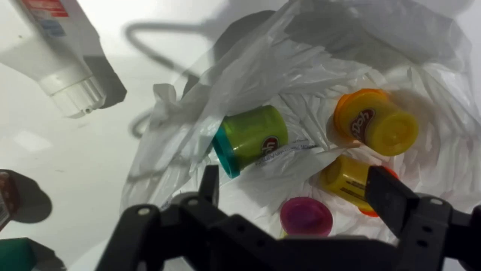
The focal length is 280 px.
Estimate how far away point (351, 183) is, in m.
0.248
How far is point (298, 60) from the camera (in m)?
0.210
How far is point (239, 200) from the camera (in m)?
0.277
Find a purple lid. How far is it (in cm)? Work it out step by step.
Location: (306, 215)
Edges: (280, 215), (332, 217)
Size in the image = sqrt((332 - 280)**2 + (217 - 215)**2) = 52 px
Physical size ~ 5.1 cm
Distance = focal length * physical size / size in the image = 280 * 5.1 / 52 = 27.5 cm
